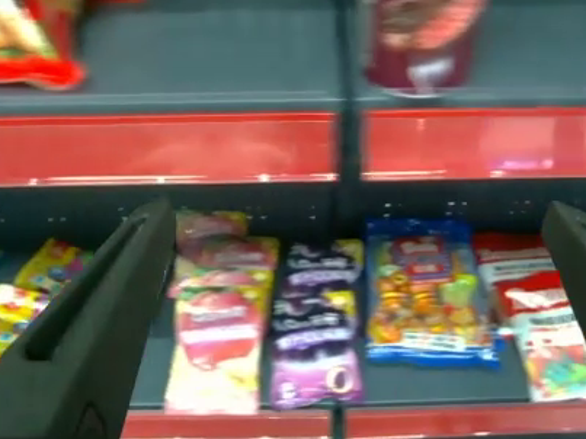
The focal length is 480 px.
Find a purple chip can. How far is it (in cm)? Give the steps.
Pixel: (420, 34)
Endpoints: (374, 22), (474, 35)
Size in the image = sqrt((474 - 374)**2 + (35 - 22)**2) = 101 px
True size ~ 5.2 cm
Depth = focal length * true size / size in the image = 480 * 5.2 / 101 = 24.7 cm
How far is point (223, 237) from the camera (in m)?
0.737
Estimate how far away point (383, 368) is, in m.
0.600
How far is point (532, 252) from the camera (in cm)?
70.1
